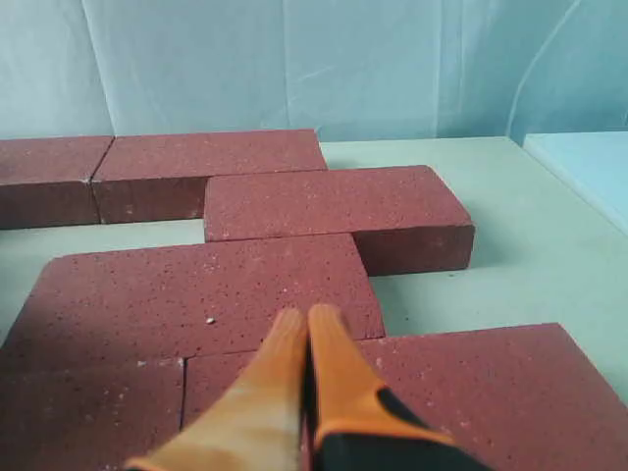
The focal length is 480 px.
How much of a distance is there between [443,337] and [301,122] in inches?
18.38

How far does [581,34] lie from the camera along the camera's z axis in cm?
65.2

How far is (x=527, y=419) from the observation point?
251 millimetres

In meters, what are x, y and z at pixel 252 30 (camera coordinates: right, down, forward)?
(-0.077, -0.235, 0.622)

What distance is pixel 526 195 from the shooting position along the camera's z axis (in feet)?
1.837

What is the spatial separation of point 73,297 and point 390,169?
12.44 inches

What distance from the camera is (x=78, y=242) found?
1.523ft

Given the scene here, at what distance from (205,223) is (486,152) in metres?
0.423

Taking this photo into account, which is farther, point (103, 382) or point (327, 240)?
point (327, 240)

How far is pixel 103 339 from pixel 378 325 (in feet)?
0.557

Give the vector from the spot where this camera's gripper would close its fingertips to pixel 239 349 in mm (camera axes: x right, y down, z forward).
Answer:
(-43, 49, 168)

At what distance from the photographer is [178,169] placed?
0.493 m

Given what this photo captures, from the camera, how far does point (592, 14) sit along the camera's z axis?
0.637 m

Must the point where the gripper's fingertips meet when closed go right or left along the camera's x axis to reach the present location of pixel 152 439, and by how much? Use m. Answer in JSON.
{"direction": "left", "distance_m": 0.078}

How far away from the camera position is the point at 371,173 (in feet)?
1.630

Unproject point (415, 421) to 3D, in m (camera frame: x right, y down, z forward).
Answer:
(0.015, 0.030, 0.072)

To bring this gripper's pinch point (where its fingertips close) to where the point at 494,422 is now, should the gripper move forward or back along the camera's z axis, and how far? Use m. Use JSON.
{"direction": "forward", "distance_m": 0.129}

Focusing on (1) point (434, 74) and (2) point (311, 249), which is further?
(1) point (434, 74)

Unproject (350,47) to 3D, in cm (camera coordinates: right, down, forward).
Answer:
(5.1, -22.2, 64.6)

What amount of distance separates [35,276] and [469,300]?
14.61 inches

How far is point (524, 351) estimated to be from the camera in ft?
0.949

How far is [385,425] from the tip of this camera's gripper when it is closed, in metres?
0.052

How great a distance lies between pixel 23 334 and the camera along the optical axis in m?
0.301

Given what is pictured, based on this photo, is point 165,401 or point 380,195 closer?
point 165,401

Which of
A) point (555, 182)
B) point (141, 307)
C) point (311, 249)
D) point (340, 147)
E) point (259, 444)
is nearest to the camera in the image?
point (259, 444)

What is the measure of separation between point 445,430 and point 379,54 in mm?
521

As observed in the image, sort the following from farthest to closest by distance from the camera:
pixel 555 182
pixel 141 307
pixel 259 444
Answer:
pixel 555 182 → pixel 141 307 → pixel 259 444
